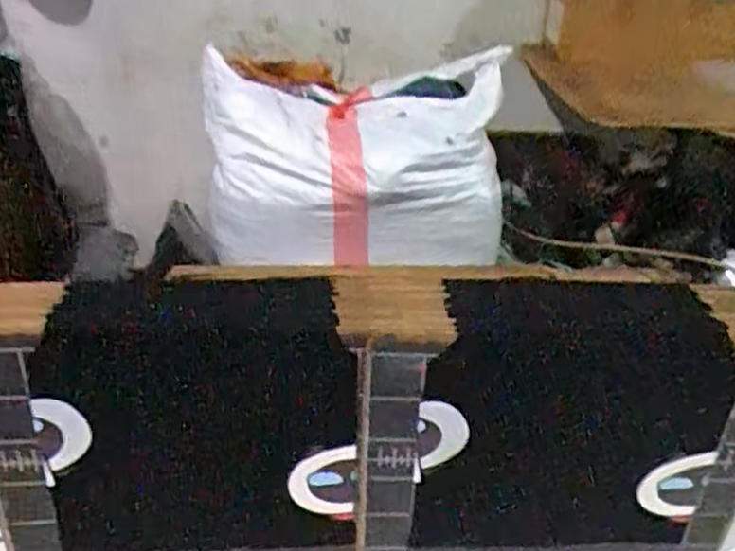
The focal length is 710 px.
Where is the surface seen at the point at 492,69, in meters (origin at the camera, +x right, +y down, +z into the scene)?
(0.242, -0.400, 1.371)

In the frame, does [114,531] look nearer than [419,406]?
No

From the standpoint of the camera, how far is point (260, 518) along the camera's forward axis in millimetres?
1506

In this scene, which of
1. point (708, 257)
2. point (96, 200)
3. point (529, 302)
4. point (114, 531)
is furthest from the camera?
point (96, 200)

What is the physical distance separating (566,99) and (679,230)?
0.47 meters

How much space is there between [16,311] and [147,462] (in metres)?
0.40

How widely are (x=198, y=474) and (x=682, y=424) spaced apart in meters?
0.98

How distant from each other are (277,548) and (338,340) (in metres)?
0.55

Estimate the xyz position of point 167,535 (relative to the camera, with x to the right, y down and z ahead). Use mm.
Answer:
(-429, 557, 1513)

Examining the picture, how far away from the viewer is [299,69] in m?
1.27

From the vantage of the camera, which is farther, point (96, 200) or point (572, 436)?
point (96, 200)

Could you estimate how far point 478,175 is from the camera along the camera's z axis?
134.3cm

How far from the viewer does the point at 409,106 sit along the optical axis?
1.30m

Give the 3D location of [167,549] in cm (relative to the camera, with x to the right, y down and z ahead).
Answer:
(-43.2, 59.2, 152.3)

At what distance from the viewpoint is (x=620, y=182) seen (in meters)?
1.71

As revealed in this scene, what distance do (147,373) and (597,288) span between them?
0.88 meters

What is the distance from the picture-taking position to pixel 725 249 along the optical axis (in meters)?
1.70

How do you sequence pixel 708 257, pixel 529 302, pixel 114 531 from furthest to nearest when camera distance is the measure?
pixel 708 257
pixel 114 531
pixel 529 302

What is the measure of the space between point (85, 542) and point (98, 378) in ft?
1.30

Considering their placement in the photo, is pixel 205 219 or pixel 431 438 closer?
pixel 431 438

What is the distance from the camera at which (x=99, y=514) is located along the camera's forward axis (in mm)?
1467

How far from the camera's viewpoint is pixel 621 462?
56.84 inches

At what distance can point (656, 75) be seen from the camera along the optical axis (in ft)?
6.09
